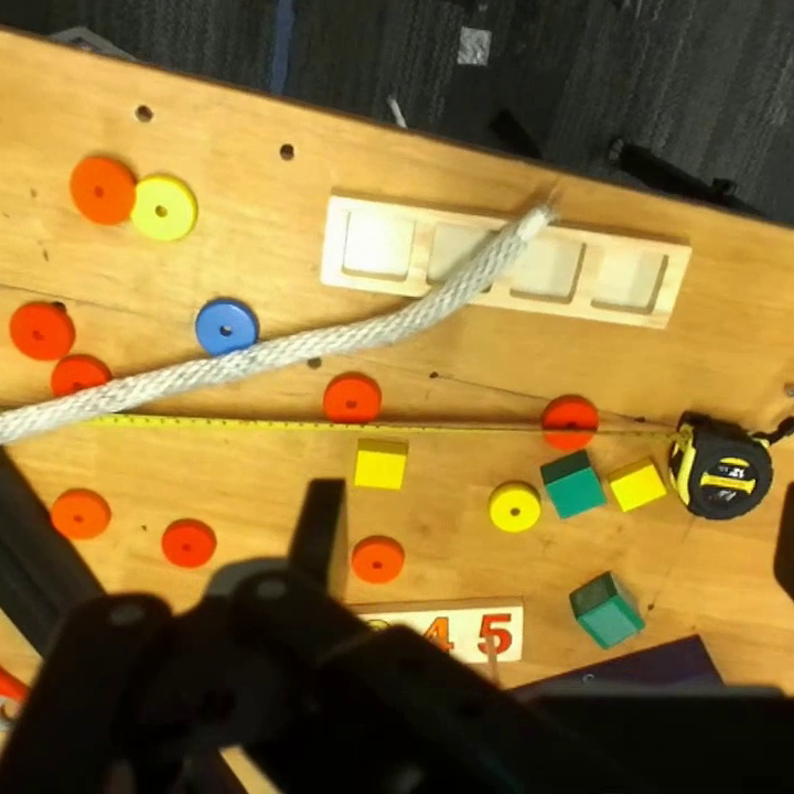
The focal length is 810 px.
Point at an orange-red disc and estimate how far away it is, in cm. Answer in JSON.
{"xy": [99, 183], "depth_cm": 45.1}
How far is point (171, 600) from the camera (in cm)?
60.7
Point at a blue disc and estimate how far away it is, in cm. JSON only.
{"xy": [227, 323], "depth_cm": 49.5}
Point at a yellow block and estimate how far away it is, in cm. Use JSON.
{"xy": [379, 470], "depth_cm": 53.7}
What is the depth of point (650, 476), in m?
0.55
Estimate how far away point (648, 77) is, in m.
1.29
